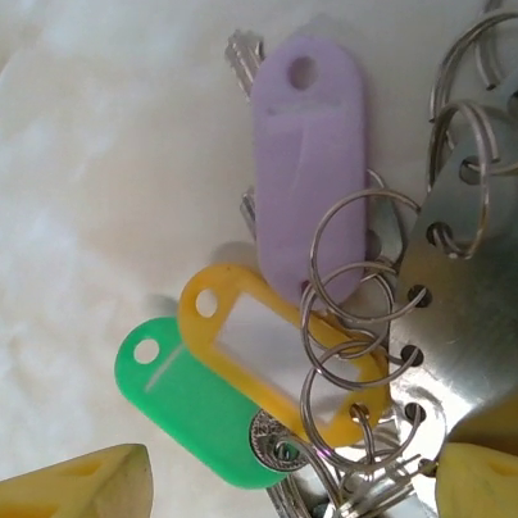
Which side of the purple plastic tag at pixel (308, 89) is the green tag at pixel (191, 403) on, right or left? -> left
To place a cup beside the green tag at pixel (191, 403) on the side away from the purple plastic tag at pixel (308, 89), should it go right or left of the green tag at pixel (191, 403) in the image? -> left
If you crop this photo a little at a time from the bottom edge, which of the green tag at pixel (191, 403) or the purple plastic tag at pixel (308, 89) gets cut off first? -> the green tag
